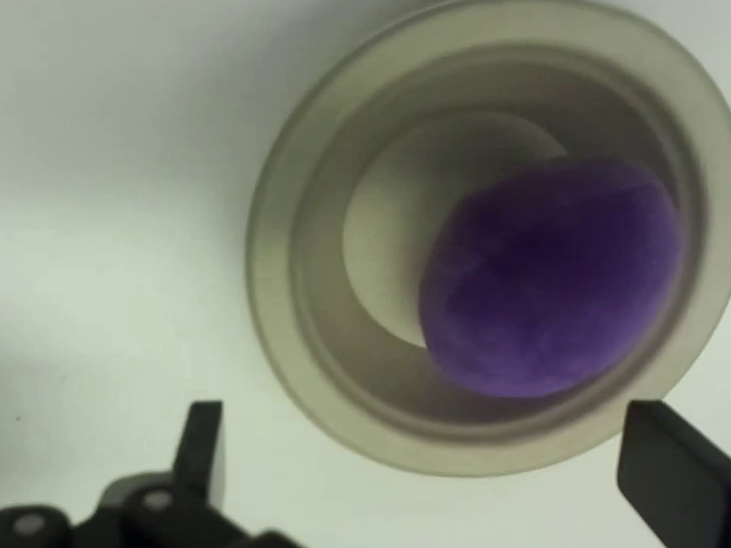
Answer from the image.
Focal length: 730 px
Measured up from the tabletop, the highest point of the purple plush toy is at 8.0 cm.
